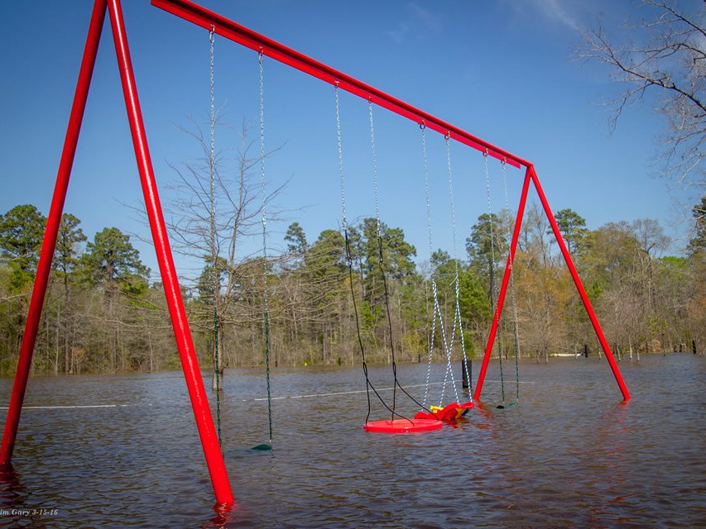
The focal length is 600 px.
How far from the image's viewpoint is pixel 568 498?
4.92m

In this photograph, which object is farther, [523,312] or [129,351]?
[129,351]

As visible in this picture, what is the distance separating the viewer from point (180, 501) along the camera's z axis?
5426 millimetres

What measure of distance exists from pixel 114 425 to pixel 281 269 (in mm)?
9328

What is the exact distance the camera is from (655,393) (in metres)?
14.1

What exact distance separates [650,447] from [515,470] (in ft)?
7.06

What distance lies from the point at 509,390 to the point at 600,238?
5704cm

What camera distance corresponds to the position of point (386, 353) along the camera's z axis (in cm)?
5303

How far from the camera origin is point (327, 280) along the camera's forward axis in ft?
74.6

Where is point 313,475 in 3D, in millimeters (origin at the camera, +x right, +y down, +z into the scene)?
(-420, 2243, 6352)

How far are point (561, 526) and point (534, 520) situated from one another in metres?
0.24

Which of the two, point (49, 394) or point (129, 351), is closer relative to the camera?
point (49, 394)

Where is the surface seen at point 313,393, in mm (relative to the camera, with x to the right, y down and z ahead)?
(-1237, 4050, 18723)

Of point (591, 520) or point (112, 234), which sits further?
point (112, 234)

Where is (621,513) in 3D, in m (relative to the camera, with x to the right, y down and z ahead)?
(2.01, 1.87, 4.44)

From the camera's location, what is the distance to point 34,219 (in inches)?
2209

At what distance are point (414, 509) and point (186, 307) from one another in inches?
627

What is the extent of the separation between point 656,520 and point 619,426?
5101 millimetres

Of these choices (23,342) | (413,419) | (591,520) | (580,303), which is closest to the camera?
(591,520)

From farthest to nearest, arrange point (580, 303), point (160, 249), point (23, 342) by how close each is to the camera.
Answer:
point (580, 303)
point (23, 342)
point (160, 249)

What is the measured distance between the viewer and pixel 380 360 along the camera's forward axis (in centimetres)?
5317

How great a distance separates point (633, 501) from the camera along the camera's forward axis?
479 cm

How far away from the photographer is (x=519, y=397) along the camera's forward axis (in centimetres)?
1442
